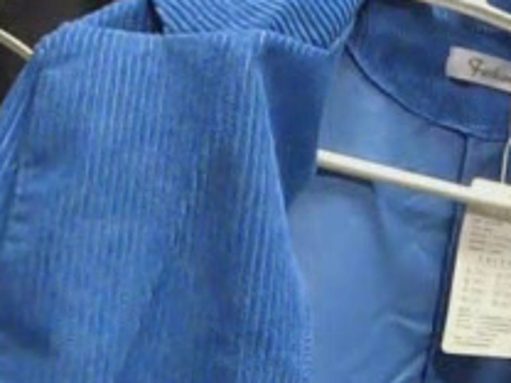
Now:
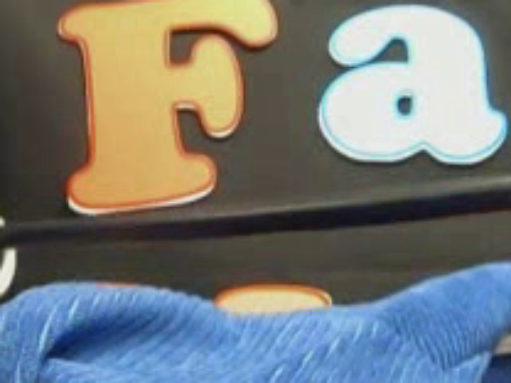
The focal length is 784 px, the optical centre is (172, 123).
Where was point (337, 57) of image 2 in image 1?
out of view
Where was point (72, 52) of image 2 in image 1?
out of view
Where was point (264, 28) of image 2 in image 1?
out of view
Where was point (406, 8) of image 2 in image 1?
out of view
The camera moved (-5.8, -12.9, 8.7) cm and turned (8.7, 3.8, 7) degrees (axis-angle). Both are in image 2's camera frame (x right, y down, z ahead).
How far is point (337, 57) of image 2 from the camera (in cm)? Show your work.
In image 1: out of view, so can't triangulate
Estimated depth: about 92.6 cm
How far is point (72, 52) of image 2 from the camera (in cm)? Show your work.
In image 1: out of view, so can't triangulate
Estimated depth: about 97.0 cm
